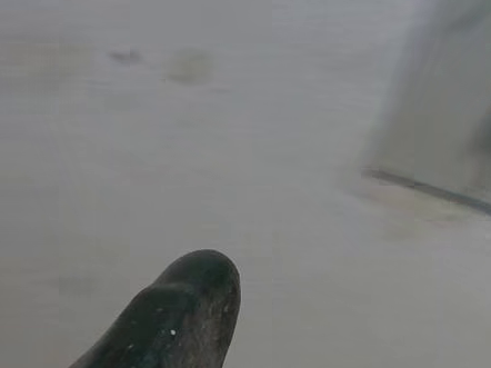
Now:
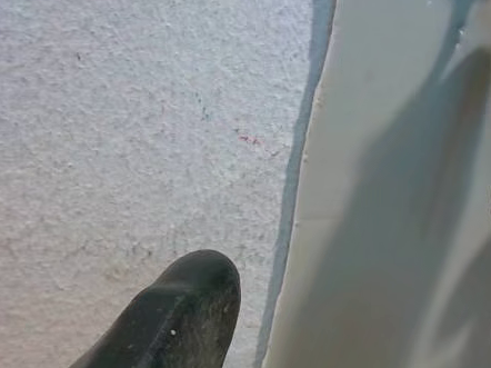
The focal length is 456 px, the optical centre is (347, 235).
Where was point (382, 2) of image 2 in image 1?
out of view
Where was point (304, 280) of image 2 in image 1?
[387, 99]
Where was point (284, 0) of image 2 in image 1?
out of view
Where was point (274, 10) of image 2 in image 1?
out of view
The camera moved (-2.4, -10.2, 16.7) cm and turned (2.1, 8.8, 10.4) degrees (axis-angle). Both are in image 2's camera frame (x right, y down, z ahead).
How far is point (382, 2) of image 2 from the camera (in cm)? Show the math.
Same point in image 1: out of view, so can't triangulate
Estimated depth: about 13.8 cm
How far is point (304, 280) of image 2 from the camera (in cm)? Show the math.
Same point in image 1: (387, 99)
Lens distortion: small
Corrected for the turn = (387, 99) rotated by (-2.1, -8.8, -10.4) degrees = (294, 118)
Shift in y = 118 - 280 = -162 px
Pixels from centre = 118 - 235 = -117 px
Depth = (focal length * move down - pixels from centre * move ahead) / shift = (456 * (-10.2) - (-117) * 16.7) / (-162) = (-4651.2 - (-1953.9)) / (-162) = -2697.3 / (-162) = 16.7 cm
